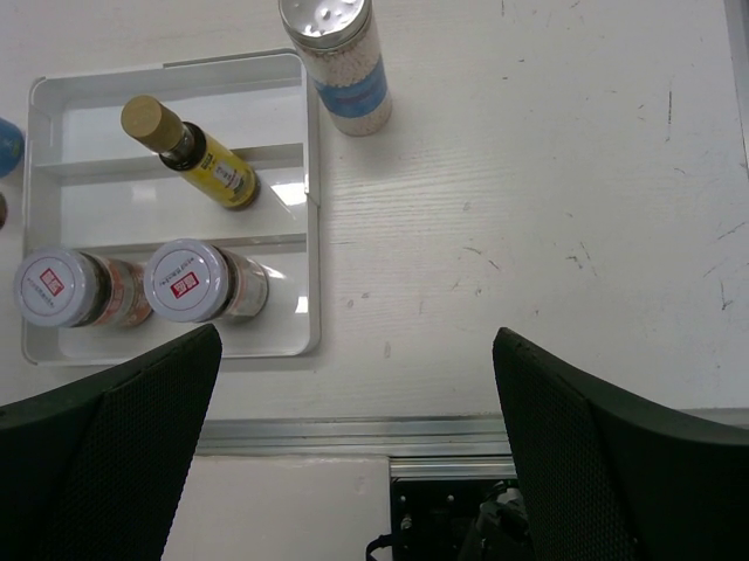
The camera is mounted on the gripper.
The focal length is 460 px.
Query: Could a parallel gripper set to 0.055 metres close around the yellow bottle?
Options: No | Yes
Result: Yes
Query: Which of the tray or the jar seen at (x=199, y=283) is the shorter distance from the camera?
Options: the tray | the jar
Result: the jar
